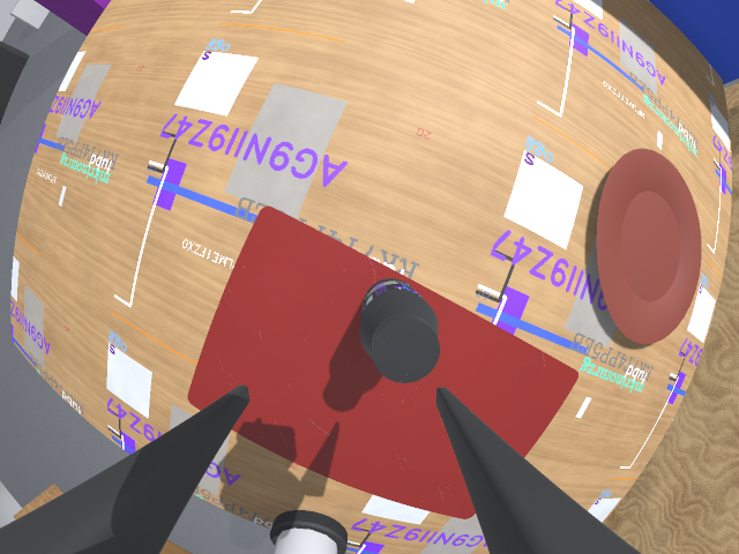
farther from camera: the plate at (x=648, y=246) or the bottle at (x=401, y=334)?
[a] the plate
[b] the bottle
a

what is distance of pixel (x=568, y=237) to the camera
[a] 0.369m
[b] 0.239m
b

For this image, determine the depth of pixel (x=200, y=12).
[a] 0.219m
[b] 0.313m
a

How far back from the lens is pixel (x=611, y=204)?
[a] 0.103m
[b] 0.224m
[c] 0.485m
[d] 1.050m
b

